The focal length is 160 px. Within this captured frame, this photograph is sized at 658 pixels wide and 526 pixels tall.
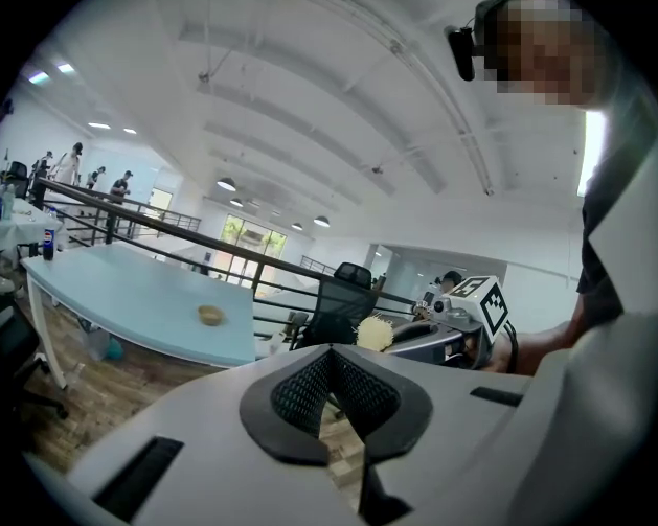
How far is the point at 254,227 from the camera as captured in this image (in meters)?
7.00

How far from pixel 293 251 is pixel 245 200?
11.141 ft

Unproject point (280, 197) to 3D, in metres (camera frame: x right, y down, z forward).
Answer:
(-2.144, -2.958, 6.609)

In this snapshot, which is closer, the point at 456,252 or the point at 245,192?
the point at 456,252

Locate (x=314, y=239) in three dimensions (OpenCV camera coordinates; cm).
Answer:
(-72.9, -114.9, 777.2)

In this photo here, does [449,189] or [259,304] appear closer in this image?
[259,304]

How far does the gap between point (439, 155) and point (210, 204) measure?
28.323 feet

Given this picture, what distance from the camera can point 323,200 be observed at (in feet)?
19.82

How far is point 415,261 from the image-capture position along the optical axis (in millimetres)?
5344

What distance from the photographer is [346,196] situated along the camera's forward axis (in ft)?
16.85

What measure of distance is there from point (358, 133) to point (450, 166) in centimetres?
194.6

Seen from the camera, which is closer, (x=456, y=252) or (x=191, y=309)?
(x=191, y=309)

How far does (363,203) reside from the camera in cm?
550.3

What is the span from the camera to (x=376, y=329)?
18.6 centimetres

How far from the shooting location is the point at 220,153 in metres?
4.22

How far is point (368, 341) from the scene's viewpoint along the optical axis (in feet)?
0.60

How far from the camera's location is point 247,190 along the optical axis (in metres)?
6.59

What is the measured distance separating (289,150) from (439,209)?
4262mm

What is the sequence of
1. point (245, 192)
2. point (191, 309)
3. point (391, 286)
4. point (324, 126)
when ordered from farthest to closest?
point (245, 192), point (391, 286), point (324, 126), point (191, 309)

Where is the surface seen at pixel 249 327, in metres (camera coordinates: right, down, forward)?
(-0.372, 0.304, 0.662)

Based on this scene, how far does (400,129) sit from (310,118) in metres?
1.84

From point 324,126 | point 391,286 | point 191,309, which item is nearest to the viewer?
point 191,309

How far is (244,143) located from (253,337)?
205.02 inches
